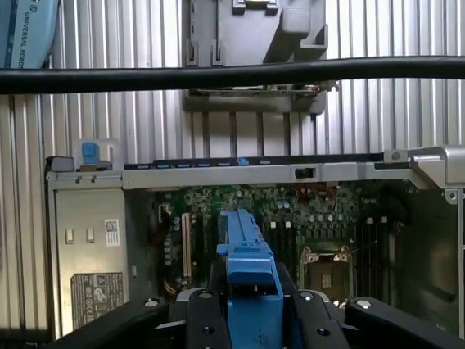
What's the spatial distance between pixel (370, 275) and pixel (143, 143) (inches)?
Best guess: 15.0 inches.
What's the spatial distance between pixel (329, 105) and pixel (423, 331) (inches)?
Best guess: 16.9 inches.
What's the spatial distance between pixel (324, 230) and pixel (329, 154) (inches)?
Best guess: 4.4 inches.
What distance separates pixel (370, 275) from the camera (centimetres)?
Looks like 46.4 centimetres.
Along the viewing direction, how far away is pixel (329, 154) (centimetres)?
Looks like 48.1 centimetres.
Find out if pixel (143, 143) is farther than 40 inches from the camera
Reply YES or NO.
NO
